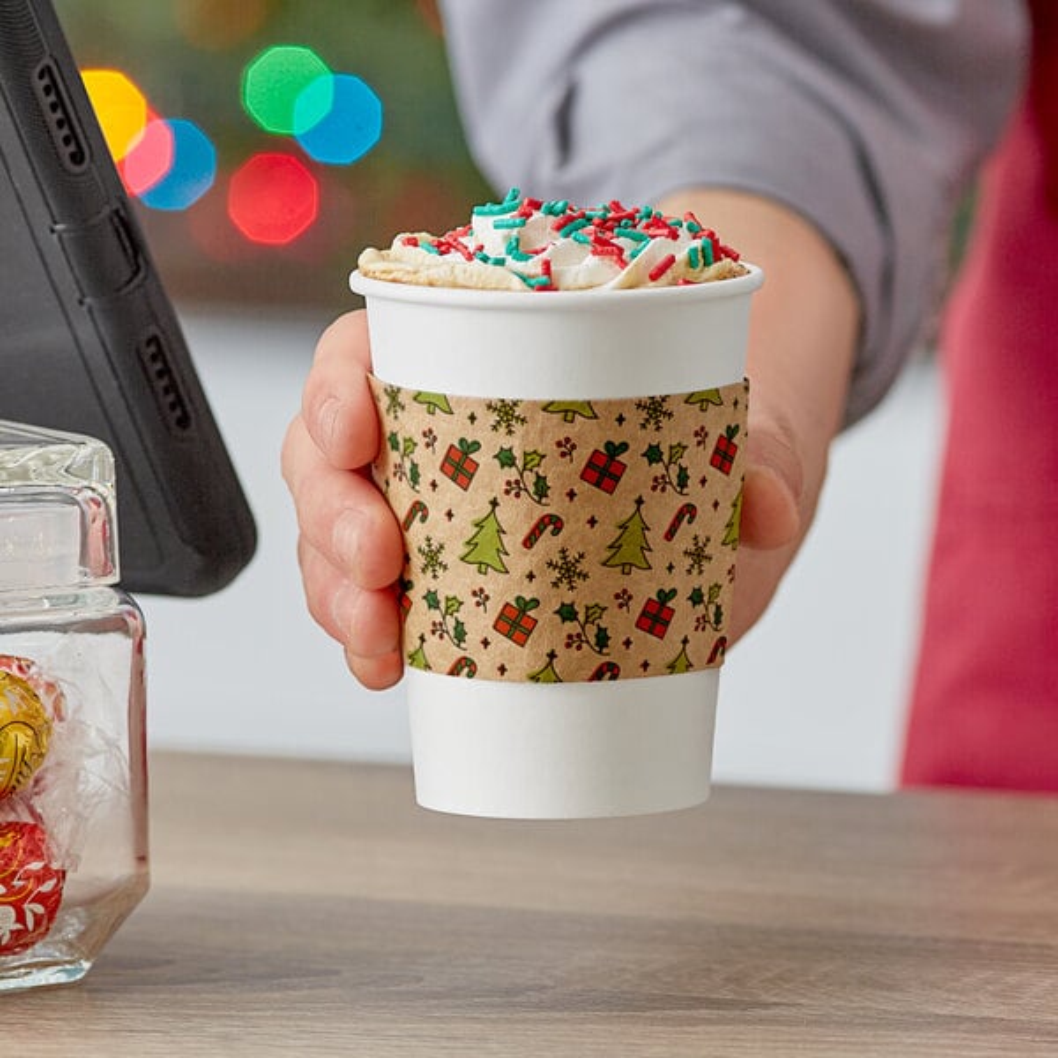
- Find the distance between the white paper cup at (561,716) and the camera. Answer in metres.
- Estimated at 0.669 metres.
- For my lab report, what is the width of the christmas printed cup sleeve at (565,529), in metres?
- Somewhere near 0.072 metres.
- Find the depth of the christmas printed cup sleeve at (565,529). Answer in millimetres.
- 654 millimetres from the camera.
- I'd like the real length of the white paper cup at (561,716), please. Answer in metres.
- Roughly 0.114 metres.
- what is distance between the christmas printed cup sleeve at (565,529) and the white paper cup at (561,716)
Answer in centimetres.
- It's about 4.3 centimetres.
